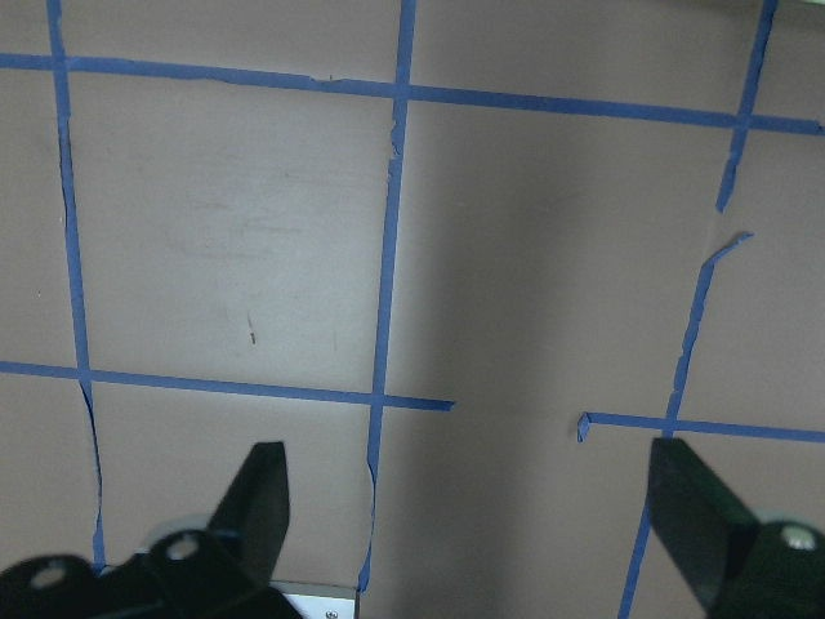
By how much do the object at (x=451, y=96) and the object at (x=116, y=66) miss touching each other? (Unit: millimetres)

11

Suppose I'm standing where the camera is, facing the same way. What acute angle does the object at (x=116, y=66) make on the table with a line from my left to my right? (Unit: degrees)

5

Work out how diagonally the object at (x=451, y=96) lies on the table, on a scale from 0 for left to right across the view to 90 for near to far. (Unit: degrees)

4

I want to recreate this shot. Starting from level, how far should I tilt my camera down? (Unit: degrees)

71

